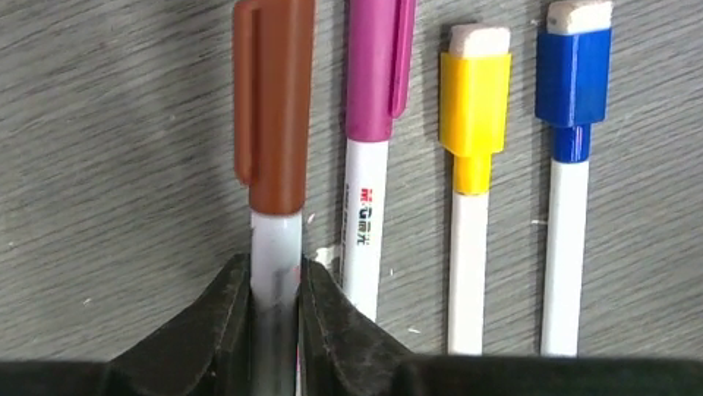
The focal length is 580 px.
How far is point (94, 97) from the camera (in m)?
0.129
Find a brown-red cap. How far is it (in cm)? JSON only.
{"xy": [273, 21], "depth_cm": 9.1}
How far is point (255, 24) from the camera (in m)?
0.092
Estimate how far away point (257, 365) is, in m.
0.118
